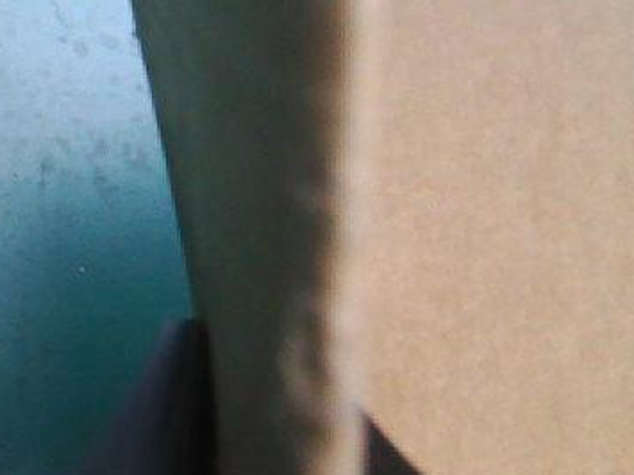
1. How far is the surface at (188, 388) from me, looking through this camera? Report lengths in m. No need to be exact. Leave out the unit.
0.10
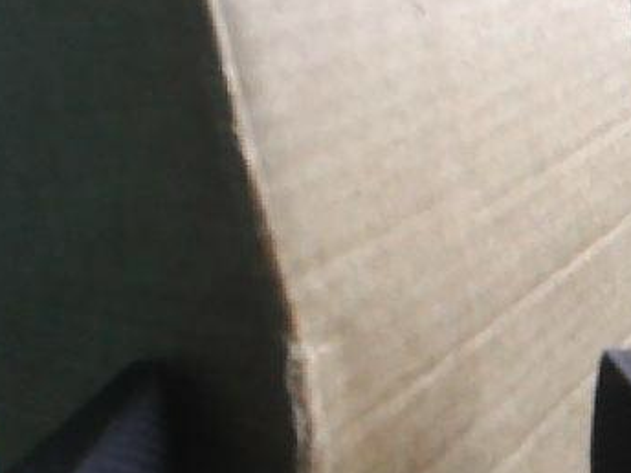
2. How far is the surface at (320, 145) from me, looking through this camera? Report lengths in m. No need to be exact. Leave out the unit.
0.11
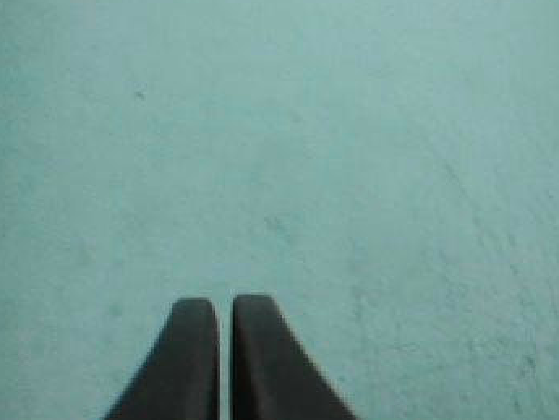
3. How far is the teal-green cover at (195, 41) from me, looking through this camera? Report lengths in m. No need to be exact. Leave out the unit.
0.34
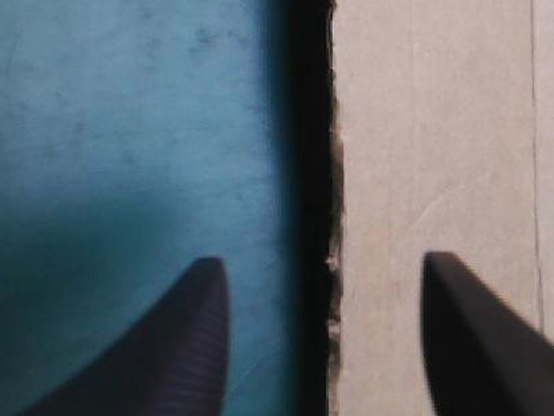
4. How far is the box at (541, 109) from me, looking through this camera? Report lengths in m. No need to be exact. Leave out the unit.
0.25
